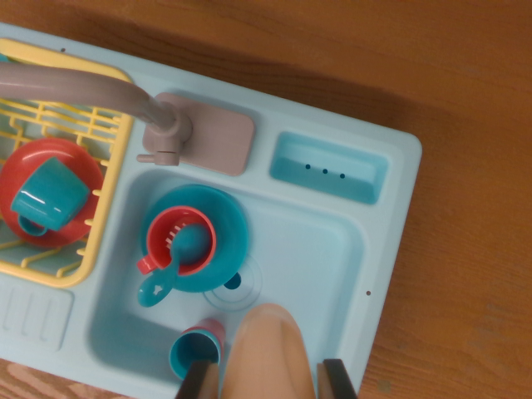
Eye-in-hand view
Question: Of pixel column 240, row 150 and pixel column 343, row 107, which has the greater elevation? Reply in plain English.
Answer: It's pixel column 240, row 150.

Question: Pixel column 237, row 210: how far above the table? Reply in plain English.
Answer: Its height is 4.9cm.

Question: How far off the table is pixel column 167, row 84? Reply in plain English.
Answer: It's 10.1cm up.

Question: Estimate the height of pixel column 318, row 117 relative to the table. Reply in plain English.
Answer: Its height is 9.8cm.

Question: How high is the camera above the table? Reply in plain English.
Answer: It's 51.3cm up.

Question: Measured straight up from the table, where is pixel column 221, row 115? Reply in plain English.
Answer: It's 11.5cm up.

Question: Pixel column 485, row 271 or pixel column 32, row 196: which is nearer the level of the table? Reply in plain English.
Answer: It's pixel column 485, row 271.

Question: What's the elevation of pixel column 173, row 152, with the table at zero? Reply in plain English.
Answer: Its height is 14.6cm.

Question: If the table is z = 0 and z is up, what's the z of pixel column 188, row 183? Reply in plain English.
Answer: Its height is 4.0cm.

